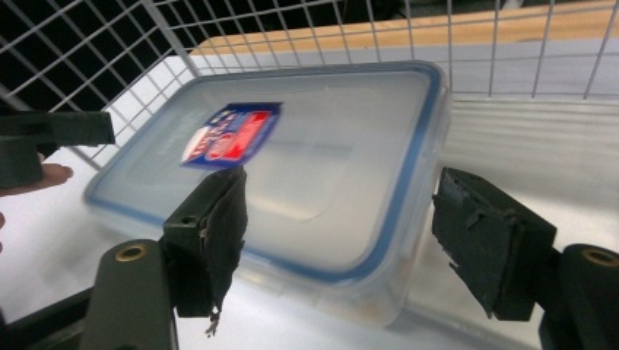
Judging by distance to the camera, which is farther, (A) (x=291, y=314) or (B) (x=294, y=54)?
(B) (x=294, y=54)

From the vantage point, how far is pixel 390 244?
108 mm

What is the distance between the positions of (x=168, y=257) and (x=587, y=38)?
31.6 cm

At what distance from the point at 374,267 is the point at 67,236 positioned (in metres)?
0.333

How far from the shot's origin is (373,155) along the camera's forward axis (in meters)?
0.136

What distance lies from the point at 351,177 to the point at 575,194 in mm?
121

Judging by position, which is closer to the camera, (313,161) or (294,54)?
(313,161)

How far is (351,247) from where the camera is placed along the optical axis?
0.366 ft

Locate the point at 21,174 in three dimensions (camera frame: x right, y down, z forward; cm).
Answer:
(-14.0, 0.0, 15.3)

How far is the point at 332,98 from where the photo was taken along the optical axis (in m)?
0.171

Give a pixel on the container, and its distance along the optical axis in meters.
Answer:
(307,181), 0.137 meters

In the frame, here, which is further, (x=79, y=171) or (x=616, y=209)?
(x=79, y=171)

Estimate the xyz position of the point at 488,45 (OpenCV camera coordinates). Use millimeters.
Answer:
(154, -110, 270)

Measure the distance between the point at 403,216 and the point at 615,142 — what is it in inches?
5.89

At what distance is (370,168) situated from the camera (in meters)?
0.132

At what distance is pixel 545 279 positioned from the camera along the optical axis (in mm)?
67

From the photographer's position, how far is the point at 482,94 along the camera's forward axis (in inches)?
9.06

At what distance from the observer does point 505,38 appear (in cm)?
27.1
